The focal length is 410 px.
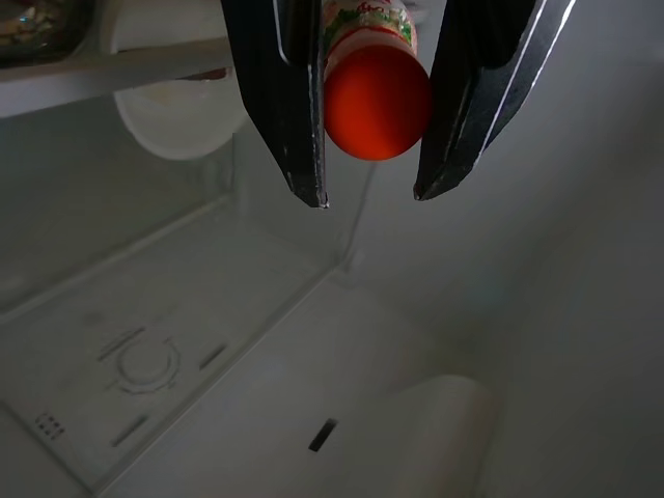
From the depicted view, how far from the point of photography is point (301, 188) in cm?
8.8

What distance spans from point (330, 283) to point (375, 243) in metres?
0.064

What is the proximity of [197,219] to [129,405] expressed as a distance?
8.94 inches

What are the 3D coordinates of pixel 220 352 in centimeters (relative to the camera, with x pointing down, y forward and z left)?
(7.9, 33.7, 9.2)

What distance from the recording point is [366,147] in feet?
0.281

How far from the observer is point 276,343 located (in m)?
0.350

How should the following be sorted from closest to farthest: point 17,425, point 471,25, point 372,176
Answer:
point 471,25 < point 17,425 < point 372,176

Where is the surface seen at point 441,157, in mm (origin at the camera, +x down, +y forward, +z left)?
(-20, 84, -22)

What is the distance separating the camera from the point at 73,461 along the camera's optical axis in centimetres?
25.6

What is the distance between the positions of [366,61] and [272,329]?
30.7 centimetres

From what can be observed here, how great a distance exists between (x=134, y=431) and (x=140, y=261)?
0.566ft

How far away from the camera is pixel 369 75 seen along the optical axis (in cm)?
7.9

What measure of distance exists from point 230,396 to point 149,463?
2.67 inches

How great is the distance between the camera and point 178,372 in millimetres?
319

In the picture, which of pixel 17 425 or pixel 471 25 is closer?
pixel 471 25

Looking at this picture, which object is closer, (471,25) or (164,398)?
(471,25)

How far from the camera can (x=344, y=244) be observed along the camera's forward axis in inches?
16.50

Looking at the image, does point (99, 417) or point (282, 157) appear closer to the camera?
point (282, 157)

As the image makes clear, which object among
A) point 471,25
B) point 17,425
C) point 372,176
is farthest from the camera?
point 372,176

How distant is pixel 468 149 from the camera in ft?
0.264

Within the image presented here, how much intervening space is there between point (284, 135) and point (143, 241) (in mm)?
386

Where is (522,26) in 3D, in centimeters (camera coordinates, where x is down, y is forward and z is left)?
(-3.5, 6.2, -2.9)

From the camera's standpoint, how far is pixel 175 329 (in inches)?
13.74
